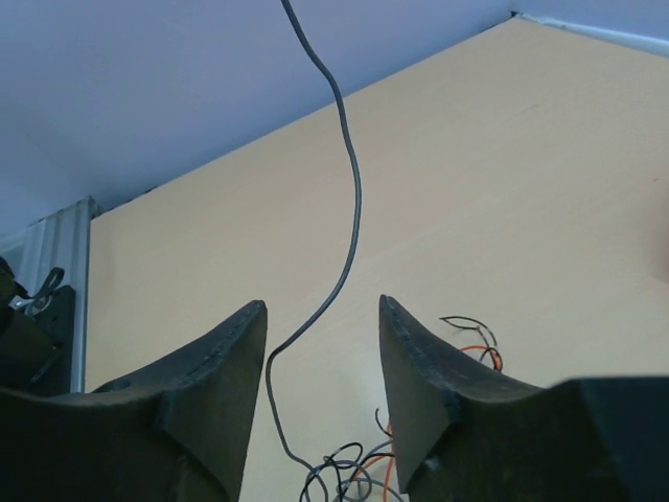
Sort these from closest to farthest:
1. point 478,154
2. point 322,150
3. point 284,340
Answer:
point 284,340, point 478,154, point 322,150

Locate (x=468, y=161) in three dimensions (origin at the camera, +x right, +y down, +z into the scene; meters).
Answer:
(0.141, -0.098, 0.438)

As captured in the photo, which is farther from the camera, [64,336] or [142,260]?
[142,260]

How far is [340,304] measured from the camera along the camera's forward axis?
1.166 feet

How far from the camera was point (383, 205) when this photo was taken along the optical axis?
0.426 metres

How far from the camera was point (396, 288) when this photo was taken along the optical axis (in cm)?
35.1

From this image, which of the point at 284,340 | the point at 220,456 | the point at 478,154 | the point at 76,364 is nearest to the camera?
the point at 220,456

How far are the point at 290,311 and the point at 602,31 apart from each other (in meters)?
0.569

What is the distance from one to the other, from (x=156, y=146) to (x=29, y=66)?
0.167 meters

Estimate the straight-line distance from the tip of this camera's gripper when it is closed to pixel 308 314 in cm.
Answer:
21.2

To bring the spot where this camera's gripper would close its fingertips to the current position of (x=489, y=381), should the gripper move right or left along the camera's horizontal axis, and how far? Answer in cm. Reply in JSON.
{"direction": "right", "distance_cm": 3.3}

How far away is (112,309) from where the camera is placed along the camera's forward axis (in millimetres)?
429

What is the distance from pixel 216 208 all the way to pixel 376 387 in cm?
30.9

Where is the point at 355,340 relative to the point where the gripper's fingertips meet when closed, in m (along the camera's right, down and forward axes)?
(0.021, 0.049, 0.178)

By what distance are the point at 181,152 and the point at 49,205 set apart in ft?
0.666

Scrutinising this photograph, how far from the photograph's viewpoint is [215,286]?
0.411 m

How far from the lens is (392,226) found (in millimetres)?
402

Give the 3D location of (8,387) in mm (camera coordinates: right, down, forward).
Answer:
(-294, 120, 366)

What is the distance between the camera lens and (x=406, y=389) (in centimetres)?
9.4

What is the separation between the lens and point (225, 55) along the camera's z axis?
56.4cm

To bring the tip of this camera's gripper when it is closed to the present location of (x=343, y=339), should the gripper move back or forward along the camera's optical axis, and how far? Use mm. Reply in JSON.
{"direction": "forward", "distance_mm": 182}

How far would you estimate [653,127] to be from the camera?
40.0 centimetres

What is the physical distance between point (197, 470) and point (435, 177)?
0.401 metres

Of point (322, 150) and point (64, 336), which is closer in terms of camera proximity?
point (64, 336)

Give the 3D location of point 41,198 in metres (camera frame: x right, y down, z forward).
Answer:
(-0.422, -0.079, 0.583)

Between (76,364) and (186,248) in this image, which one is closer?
(76,364)

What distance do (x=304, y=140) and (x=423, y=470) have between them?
521 mm
